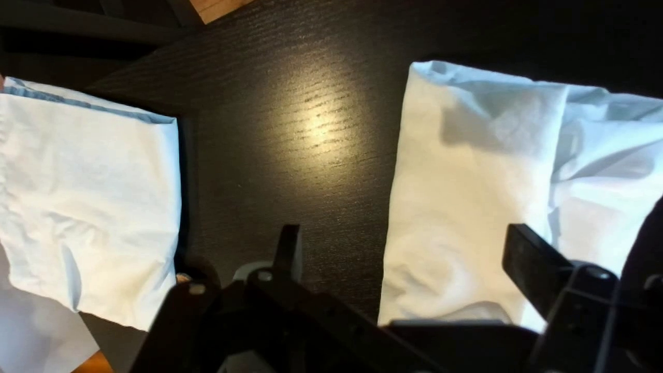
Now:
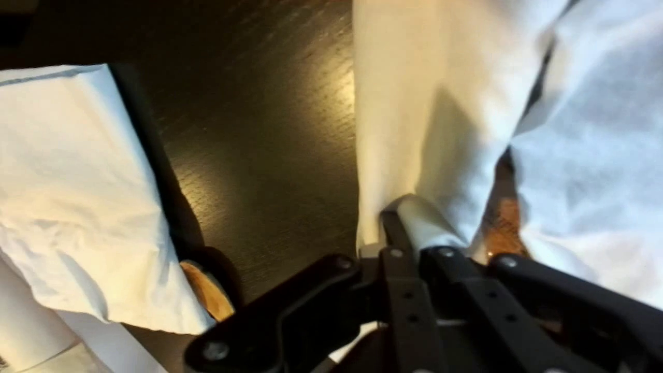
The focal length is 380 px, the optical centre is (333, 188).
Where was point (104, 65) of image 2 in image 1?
[174, 119]
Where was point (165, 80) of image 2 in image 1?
[221, 145]
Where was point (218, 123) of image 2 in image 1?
[252, 184]
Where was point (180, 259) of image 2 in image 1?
[177, 271]
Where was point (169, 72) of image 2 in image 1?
[227, 142]
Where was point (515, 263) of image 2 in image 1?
on the gripper
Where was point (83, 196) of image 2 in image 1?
[112, 206]
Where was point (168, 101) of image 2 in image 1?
[217, 158]
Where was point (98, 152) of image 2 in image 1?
[143, 178]
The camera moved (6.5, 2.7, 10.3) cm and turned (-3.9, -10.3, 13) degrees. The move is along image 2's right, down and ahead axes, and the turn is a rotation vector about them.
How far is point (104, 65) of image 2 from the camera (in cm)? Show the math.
In image 1: (174, 119)
Lens distortion: small
Corrected for the turn = (174, 119) rotated by (3.9, 10.3, -13) degrees = (234, 125)
Disparity in x = 234 - 104 = 130 px
Pixels from centre = 234 - 333 = -99 px
Depth = (focal length × move right - pixels from centre × move ahead) / disparity = (380 × 6.5 - (-99) × 10.3) / 130 = (2470 - (-1019.7)) / 130 = 3489.7 / 130 = 26.8 cm
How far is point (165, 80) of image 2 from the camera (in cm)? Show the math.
In image 1: (221, 145)
Lens distortion: small
Corrected for the turn = (221, 145) rotated by (3.9, 10.3, -13) degrees = (282, 139)
Disparity in x = 282 - 165 = 117 px
Pixels from centre = 282 - 333 = -51 px
Depth = (focal length × move right - pixels from centre × move ahead) / disparity = (380 × 6.5 - (-51) × 10.3) / 117 = (2470 - (-525.3)) / 117 = 2995.3 / 117 = 25.6 cm
